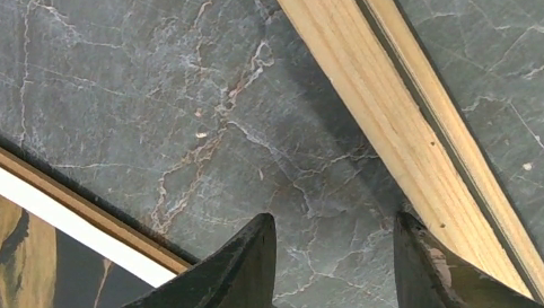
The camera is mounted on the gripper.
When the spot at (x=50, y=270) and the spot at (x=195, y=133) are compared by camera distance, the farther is the spot at (x=50, y=270).
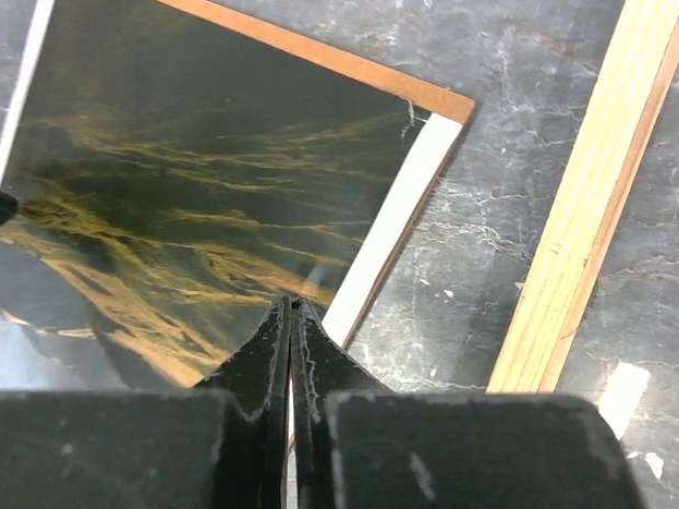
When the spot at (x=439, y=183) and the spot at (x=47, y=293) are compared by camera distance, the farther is the spot at (x=47, y=293).
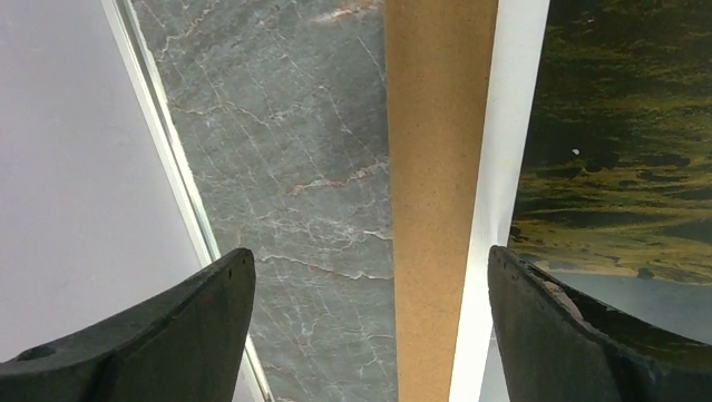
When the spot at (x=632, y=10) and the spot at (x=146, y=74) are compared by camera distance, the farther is the spot at (x=146, y=74).
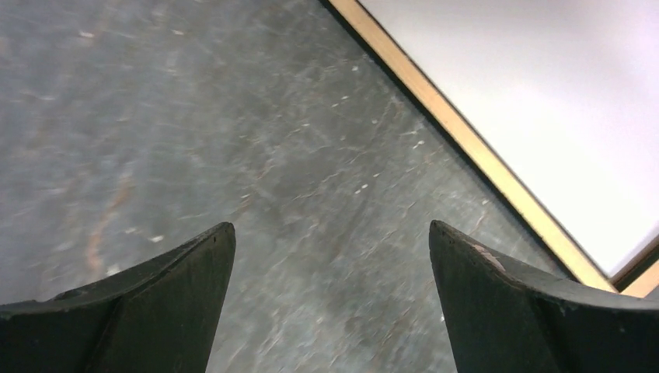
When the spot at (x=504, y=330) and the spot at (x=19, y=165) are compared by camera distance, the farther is the spot at (x=19, y=165).
